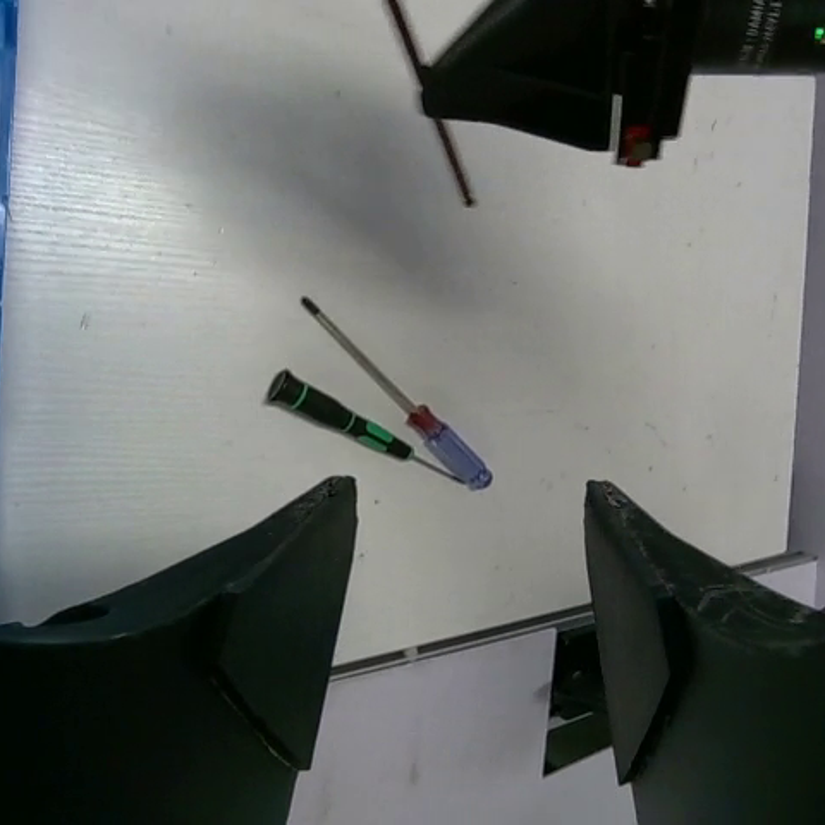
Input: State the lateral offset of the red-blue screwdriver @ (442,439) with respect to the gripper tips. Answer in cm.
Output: Left: 2.8cm
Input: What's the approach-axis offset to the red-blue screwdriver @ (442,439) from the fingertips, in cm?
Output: 18.6cm
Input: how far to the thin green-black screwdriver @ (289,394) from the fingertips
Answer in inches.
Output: 9.8in
